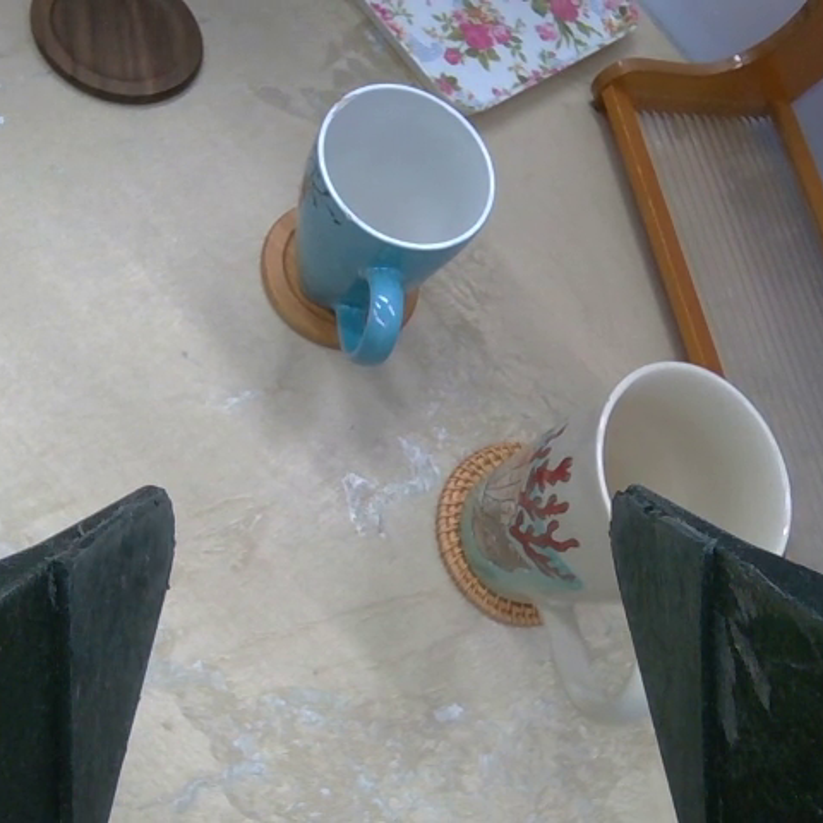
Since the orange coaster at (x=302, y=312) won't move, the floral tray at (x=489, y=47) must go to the left in the image to meet it.
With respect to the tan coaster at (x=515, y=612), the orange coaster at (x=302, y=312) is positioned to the left in the frame.
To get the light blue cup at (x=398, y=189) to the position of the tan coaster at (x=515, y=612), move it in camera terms 6.2 cm to the right, 21.4 cm down and 3.0 cm forward.
